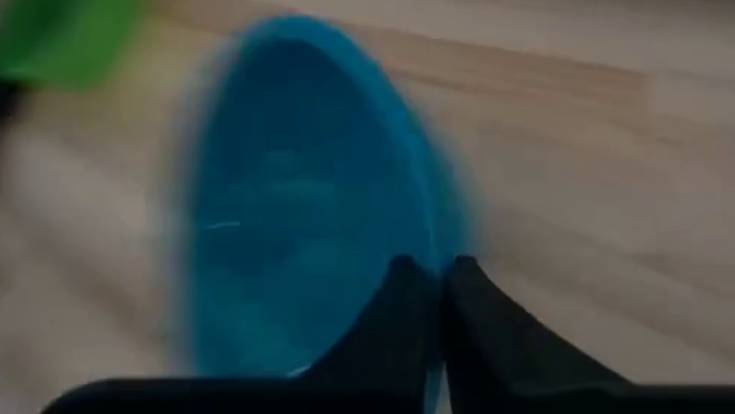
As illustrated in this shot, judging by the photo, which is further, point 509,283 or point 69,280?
point 69,280

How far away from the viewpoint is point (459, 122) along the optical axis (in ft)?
0.716

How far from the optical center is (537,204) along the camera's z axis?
0.193 m

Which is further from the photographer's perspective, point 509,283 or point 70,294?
point 70,294

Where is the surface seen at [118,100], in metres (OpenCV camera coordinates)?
(-0.174, -0.074, 0.340)

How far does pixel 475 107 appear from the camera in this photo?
0.216 metres

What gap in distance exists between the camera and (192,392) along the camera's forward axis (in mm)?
36

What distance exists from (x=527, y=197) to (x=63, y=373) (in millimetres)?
281

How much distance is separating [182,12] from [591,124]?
28.1 centimetres

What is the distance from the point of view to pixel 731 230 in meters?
0.161

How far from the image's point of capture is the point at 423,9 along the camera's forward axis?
24.4 centimetres

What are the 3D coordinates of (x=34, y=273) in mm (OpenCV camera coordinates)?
(-221, 44, 330)

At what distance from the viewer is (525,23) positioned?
21.6 centimetres

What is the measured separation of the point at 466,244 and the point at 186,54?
23.1 cm

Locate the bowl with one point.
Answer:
(302, 203)

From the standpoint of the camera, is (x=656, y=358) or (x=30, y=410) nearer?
(x=656, y=358)

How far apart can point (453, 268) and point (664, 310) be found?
0.112 meters

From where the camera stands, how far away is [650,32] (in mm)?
190
